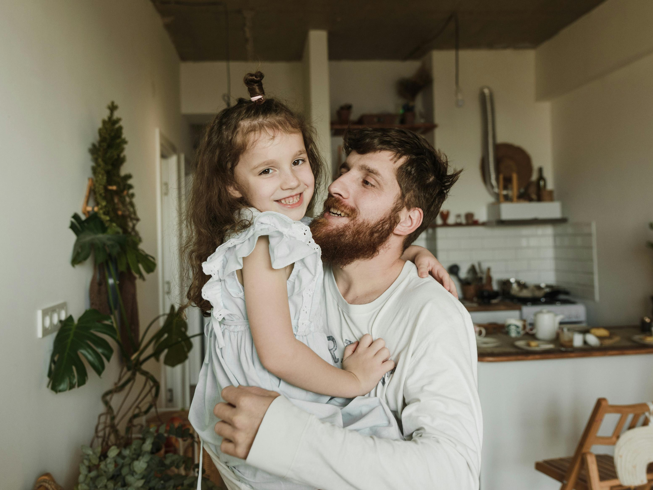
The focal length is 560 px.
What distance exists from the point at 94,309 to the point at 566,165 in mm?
4409

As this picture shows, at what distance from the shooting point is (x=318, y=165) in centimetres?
150

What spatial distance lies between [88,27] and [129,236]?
1010 mm

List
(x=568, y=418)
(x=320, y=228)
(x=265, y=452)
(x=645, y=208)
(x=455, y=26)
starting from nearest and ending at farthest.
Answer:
1. (x=265, y=452)
2. (x=320, y=228)
3. (x=568, y=418)
4. (x=645, y=208)
5. (x=455, y=26)

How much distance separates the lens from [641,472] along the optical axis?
2.17 metres

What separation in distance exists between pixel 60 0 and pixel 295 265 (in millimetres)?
1770

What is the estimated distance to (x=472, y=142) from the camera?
527 cm

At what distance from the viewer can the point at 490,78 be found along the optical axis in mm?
5317

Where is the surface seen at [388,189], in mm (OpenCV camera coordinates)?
(156, -141, 1404)

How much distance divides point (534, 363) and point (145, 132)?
2757mm

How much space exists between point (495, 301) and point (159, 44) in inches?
137

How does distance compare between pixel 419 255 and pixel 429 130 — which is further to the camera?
pixel 429 130

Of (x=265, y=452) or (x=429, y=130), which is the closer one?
(x=265, y=452)

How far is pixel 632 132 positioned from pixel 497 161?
1.38 metres

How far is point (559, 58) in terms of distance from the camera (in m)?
4.89

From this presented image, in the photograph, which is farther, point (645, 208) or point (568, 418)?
point (645, 208)

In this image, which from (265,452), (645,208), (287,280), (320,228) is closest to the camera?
(265,452)

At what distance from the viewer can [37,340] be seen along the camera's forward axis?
1.89m

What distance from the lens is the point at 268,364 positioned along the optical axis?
107cm

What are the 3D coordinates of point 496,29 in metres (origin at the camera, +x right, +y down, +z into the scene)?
(1.47, -1.85, 4.75)

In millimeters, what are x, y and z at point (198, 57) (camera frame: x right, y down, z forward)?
(-1208, -1762, 5286)

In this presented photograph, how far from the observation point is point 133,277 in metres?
2.67

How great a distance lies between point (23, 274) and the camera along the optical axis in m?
1.78
